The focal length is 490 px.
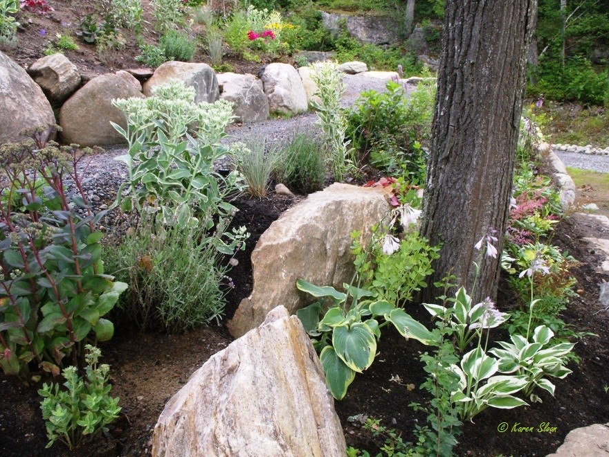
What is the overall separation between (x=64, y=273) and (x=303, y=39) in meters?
16.0

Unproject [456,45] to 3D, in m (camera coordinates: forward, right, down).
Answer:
(2.65, 0.83, -1.00)

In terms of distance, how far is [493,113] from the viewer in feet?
8.68

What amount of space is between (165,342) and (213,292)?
1.18 feet

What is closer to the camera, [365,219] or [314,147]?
[365,219]

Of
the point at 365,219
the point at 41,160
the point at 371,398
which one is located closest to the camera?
the point at 41,160

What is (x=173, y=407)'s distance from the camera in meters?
1.75

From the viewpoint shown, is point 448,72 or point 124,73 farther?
point 124,73

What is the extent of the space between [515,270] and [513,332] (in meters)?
0.73

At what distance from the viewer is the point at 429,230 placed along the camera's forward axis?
298cm

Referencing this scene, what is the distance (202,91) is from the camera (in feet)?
21.3

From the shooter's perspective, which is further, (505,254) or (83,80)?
(83,80)

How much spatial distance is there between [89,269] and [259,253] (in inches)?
44.3

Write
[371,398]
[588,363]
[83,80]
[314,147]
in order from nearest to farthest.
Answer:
1. [371,398]
2. [588,363]
3. [314,147]
4. [83,80]

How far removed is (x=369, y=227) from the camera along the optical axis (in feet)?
10.9

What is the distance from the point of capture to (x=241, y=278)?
3.05 m

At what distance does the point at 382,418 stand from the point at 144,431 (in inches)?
40.9

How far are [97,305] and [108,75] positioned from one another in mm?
4164

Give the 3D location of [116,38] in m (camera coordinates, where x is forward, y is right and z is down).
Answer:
(7.03, -2.72, -2.75)

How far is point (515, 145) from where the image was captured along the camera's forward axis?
2.76 metres

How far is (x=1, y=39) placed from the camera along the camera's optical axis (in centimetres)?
551

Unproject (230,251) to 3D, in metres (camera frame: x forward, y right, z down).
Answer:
(2.85, -0.43, 0.14)

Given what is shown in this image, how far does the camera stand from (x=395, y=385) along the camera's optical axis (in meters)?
2.45
